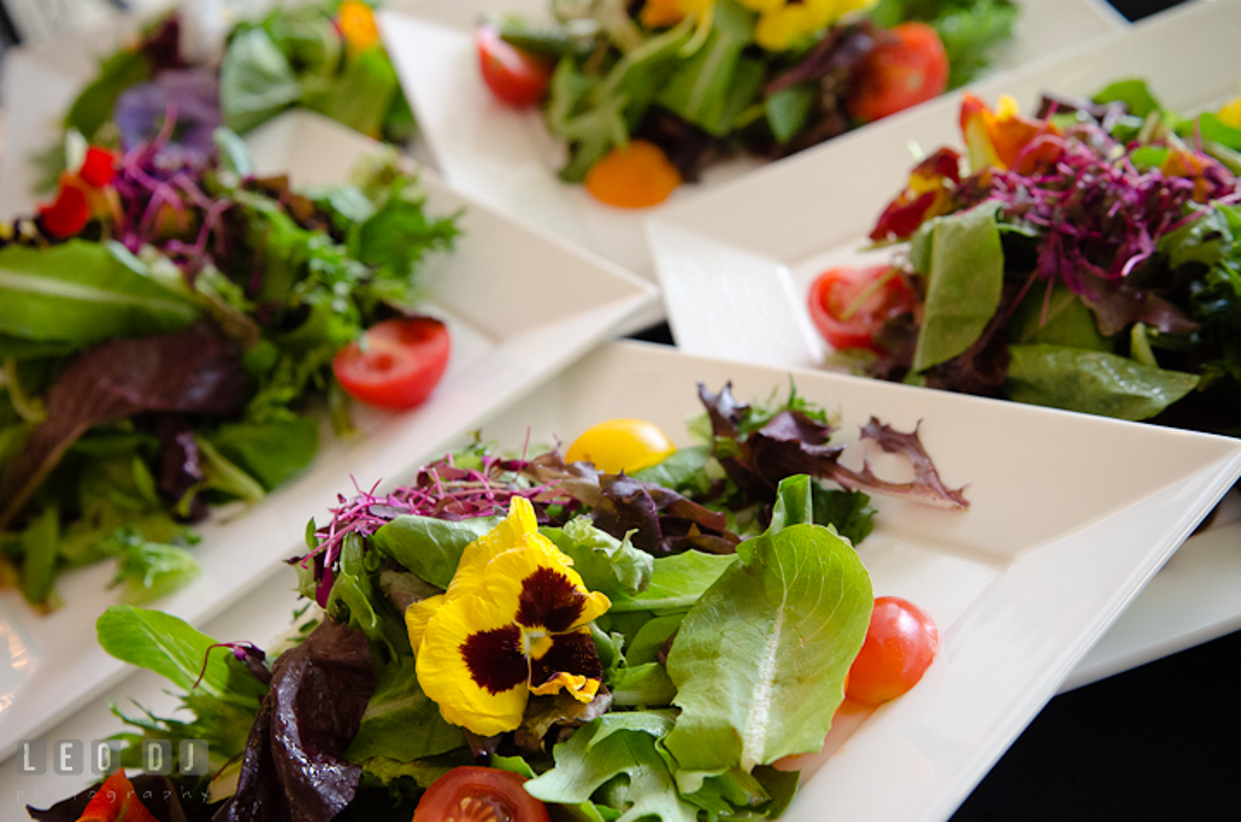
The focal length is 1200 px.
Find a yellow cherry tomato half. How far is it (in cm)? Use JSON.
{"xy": [621, 445], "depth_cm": 34.4}
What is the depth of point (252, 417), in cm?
43.7
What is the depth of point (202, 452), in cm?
42.7
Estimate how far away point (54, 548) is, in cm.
41.3
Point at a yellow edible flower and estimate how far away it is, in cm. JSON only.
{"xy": [507, 629], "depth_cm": 26.8}
